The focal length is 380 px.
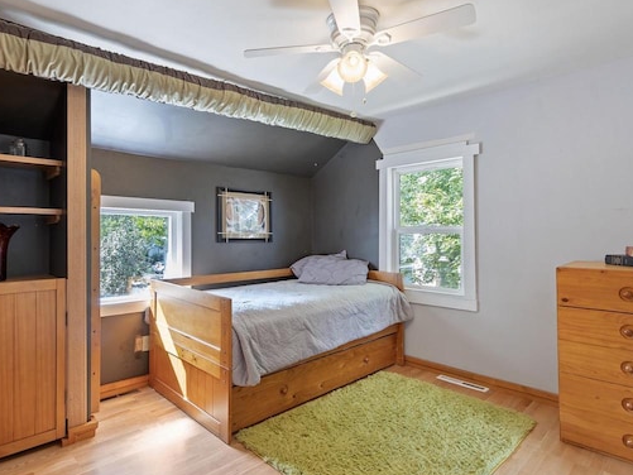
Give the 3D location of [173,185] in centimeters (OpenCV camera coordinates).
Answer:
(-121, -44, 315)

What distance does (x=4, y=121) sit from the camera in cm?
206

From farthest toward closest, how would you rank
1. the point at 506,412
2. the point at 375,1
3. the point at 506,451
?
the point at 506,412
the point at 506,451
the point at 375,1

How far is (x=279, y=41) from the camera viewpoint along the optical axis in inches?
79.7

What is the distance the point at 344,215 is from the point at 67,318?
8.87 feet

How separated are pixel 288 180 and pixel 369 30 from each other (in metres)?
2.41

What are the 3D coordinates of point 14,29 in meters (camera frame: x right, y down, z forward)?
(-1.38, -0.95, 1.63)

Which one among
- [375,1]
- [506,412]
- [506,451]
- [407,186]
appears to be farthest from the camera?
[407,186]

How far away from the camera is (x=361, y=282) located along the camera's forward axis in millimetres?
3532

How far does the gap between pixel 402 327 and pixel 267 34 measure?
8.69ft

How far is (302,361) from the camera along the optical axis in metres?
2.56

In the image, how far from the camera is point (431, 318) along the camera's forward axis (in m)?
3.40

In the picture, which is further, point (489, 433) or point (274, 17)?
point (489, 433)

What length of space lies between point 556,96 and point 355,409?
2.52 m

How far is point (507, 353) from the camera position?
3001mm

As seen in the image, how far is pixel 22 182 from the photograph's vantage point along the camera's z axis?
2229 millimetres

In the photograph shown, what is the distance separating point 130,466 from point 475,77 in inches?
123

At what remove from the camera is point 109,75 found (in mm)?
1926

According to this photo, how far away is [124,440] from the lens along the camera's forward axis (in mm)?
2113

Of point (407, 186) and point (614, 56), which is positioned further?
point (407, 186)

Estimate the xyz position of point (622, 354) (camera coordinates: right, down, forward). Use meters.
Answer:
(1.56, 0.60, 2.11)

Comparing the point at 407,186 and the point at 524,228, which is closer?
the point at 524,228

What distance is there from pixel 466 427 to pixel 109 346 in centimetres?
247
